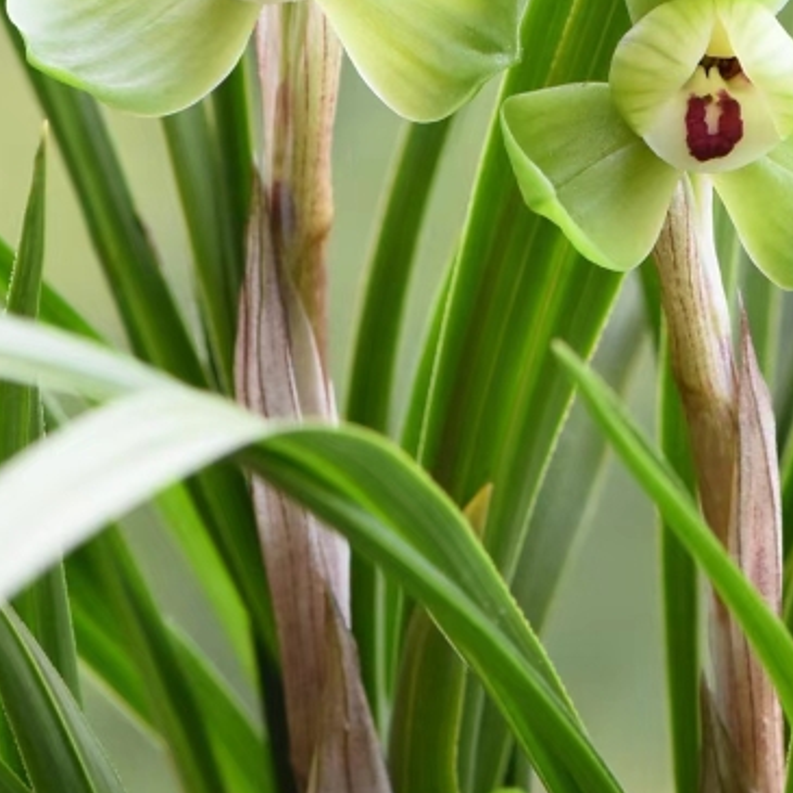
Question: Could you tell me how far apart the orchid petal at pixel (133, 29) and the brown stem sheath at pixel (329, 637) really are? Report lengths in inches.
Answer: About 2.1 inches

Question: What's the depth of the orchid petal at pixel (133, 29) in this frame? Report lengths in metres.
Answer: About 0.212 metres

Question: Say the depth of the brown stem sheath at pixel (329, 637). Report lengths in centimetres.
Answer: About 22.6 centimetres

